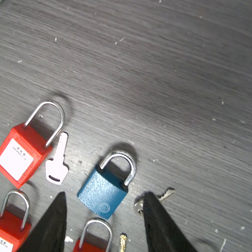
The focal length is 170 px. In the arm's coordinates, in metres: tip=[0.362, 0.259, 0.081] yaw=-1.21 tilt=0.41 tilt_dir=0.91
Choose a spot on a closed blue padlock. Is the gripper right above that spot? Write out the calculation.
Closed blue padlock: at (98, 199)
Where the gripper would land: (120, 156)
Gap right in the picture ≈ -0.019 m
Gap up in the picture ≈ -0.039 m
Picture right, in the arm's axes = (cos(yaw), sin(yaw)) = (cos(-1.21), sin(-1.21)) = (0.353, -0.936)
Picture up, in the arm's axes = (-sin(yaw), cos(yaw)) = (0.936, 0.353)
Move = gap right × picture right + gap up × picture up = -0.019 × (0.353, -0.936) + (-0.039) × (0.936, 0.353) = (-0.043, 0.004) m
Goal = tip + move = (0.362, 0.259) + (-0.043, 0.004) = (0.319, 0.263) m
Distance to move = √((-0.043)² + 0.004²) = 0.043 m
Lined up (within 0.02 m)? 0.043 ≥ 0.02, so no
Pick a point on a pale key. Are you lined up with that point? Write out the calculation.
Pale key: at (56, 163)
Where the gripper would land: (120, 156)
Gap right in the picture ≈ -0.065 m
Gap up in the picture ≈ -0.015 m
Picture right, in the arm's axes = (cos(yaw), sin(yaw)) = (cos(-1.21), sin(-1.21)) = (0.353, -0.936)
Picture up, in the arm's axes = (-sin(yaw), cos(yaw)) = (0.936, 0.353)
Move = gap right × picture right + gap up × picture up = -0.065 × (0.353, -0.936) + (-0.015) × (0.936, 0.353) = (-0.037, 0.056) m
Goal = tip + move = (0.362, 0.259) + (-0.037, 0.056) = (0.325, 0.315) m
Distance to move = √((-0.037)² + 0.056²) = 0.067 m
Lined up (within 0.02 m)? 0.067 ≥ 0.02, so no
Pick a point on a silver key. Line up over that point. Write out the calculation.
Silver key: at (168, 193)
Where the gripper would land: (120, 156)
Gap right in the picture ≈ 0.045 m
Gap up in the picture ≈ -0.034 m
Picture right, in the arm's axes = (cos(yaw), sin(yaw)) = (cos(-1.21), sin(-1.21)) = (0.353, -0.936)
Picture up, in the arm's axes = (-sin(yaw), cos(yaw)) = (0.936, 0.353)
Move = gap right × picture right + gap up × picture up = 0.045 × (0.353, -0.936) + (-0.034) × (0.936, 0.353) = (-0.016, -0.054) m
Goal = tip + move = (0.362, 0.259) + (-0.016, -0.054) = (0.346, 0.205) m
Distance to move = √((-0.016)² + (-0.054)²) = 0.056 m
Lined up before moving (within 0.02 m)? 0.056 ≥ 0.02, so no
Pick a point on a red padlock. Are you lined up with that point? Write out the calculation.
Red padlock: at (19, 158)
Where the gripper would land: (120, 156)
Gap right in the picture ≈ -0.091 m
Gap up in the picture ≈ -0.004 m
Picture right, in the arm's axes = (cos(yaw), sin(yaw)) = (cos(-1.21), sin(-1.21)) = (0.353, -0.936)
Picture up, in the arm's axes = (-sin(yaw), cos(yaw)) = (0.936, 0.353)
Move = gap right × picture right + gap up × picture up = -0.091 × (0.353, -0.936) + (-0.004) × (0.936, 0.353) = (-0.036, 0.084) m
Goal = tip + move = (0.362, 0.259) + (-0.036, 0.084) = (0.326, 0.343) m
Distance to move = √((-0.036)² + 0.084²) = 0.091 m
Lined up (within 0.02 m)? 0.091 ≥ 0.02, so no
